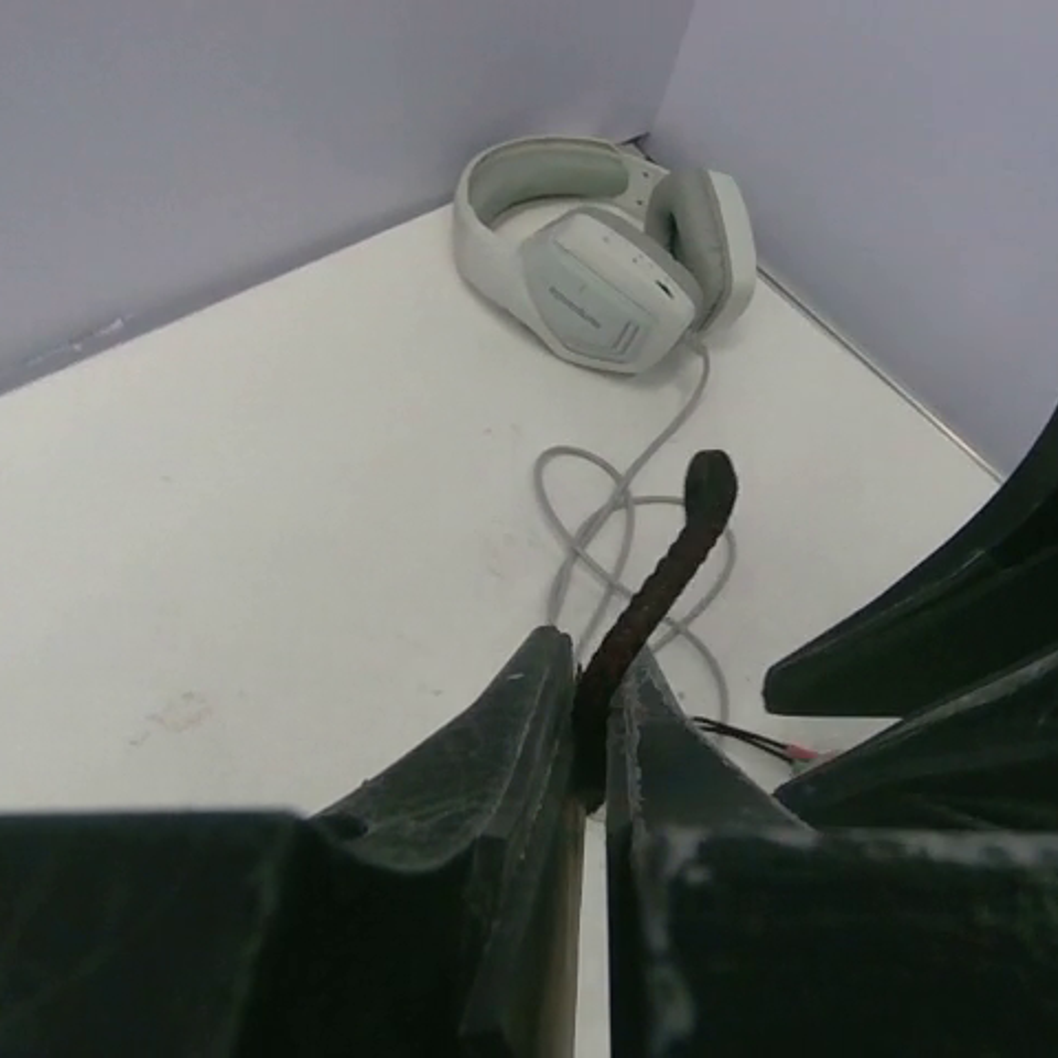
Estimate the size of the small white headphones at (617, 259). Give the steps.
True size ≈ 19.5 cm
Edge pixels: (454, 215), (750, 296)
Apparent size = sqrt((750 - 454)^2 + (296 - 215)^2) = 307 px
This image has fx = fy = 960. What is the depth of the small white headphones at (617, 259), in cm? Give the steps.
Depth = focal length * true size / apparent size = 960 * 19.5 / 307 = 61.0 cm
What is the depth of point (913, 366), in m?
0.758
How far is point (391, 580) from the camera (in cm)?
51.1
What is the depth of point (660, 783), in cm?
8.5
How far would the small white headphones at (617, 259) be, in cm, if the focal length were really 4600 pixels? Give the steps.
Depth = focal length * true size / apparent size = 4600 * 19.5 / 307 = 292.2 cm
